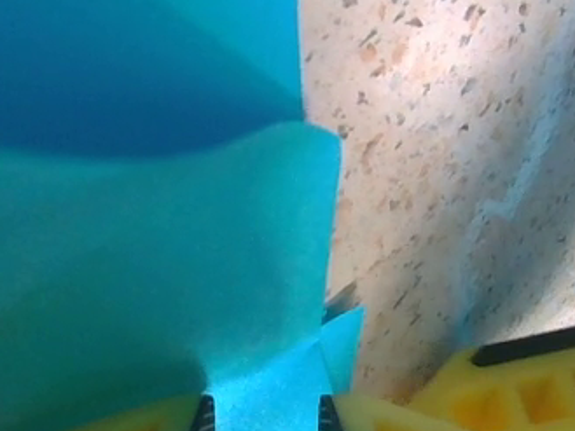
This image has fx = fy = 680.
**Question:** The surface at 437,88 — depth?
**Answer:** 10.0 centimetres

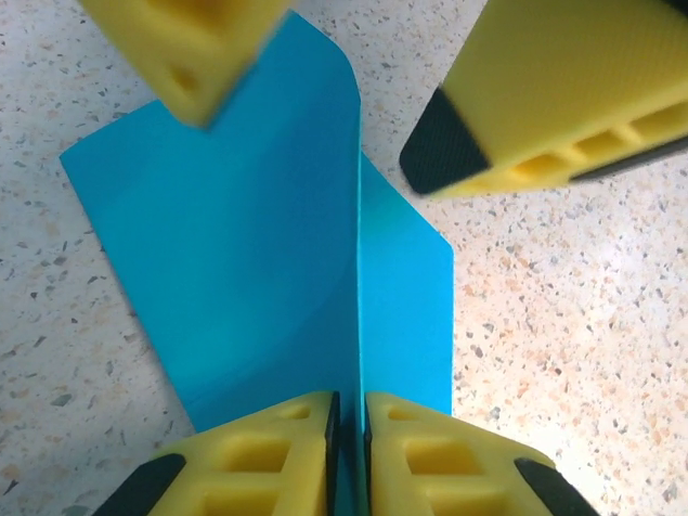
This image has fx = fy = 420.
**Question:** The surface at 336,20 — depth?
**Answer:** 19.7 centimetres

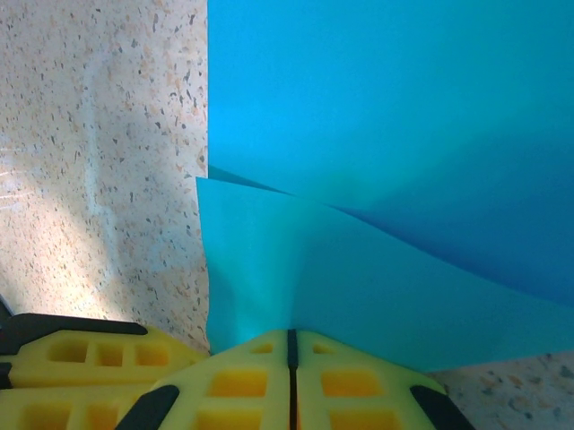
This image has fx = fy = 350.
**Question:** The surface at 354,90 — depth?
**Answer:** 6.9 centimetres

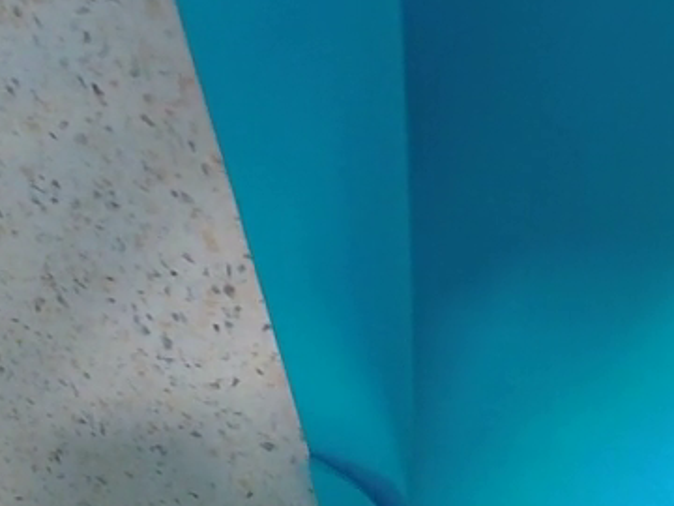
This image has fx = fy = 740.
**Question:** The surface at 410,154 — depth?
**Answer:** 12.5 centimetres

